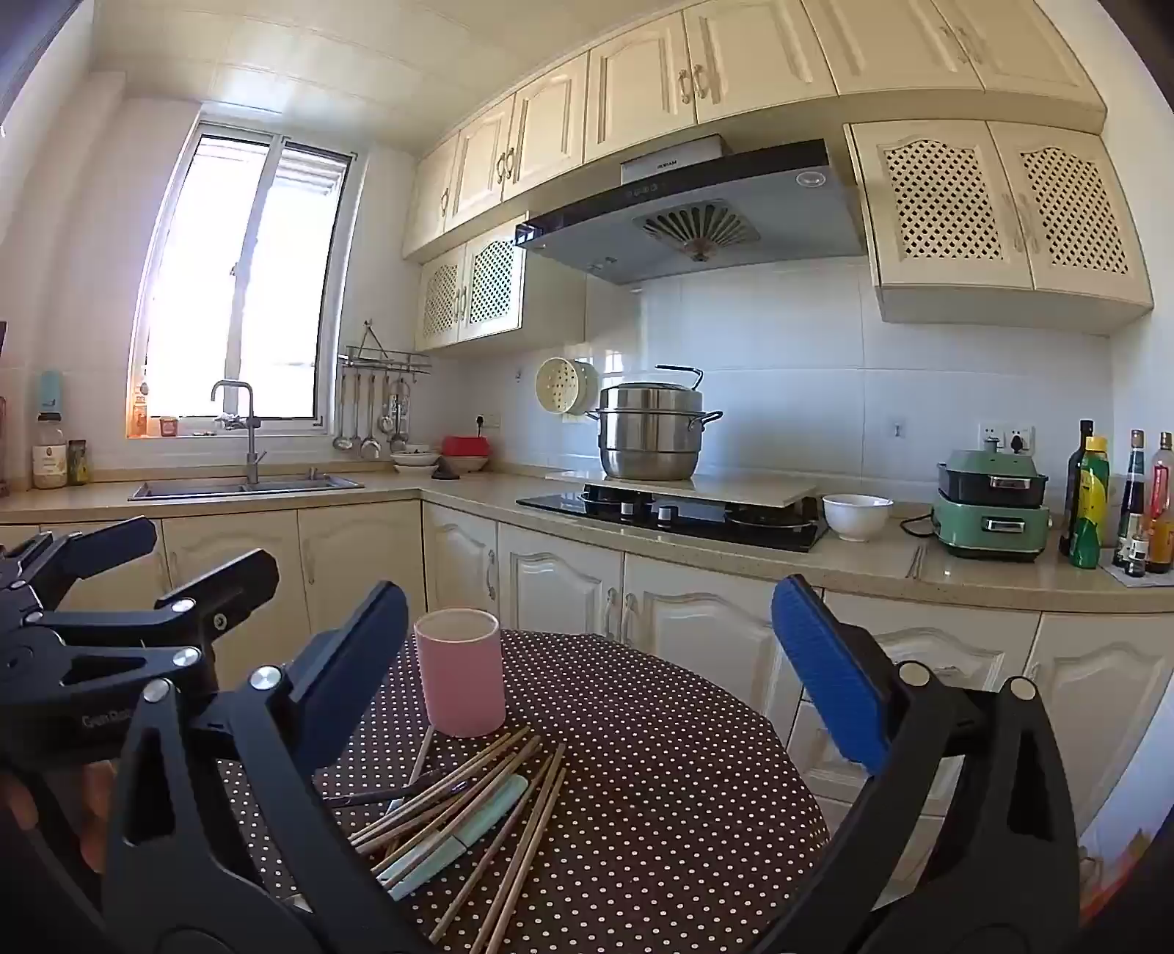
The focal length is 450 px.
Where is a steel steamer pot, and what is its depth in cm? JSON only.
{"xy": [650, 422], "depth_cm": 111.0}
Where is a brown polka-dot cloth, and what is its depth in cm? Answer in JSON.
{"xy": [687, 826], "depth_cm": 24.6}
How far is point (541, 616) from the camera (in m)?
1.063
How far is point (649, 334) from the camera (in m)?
1.513
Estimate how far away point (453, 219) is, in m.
1.559
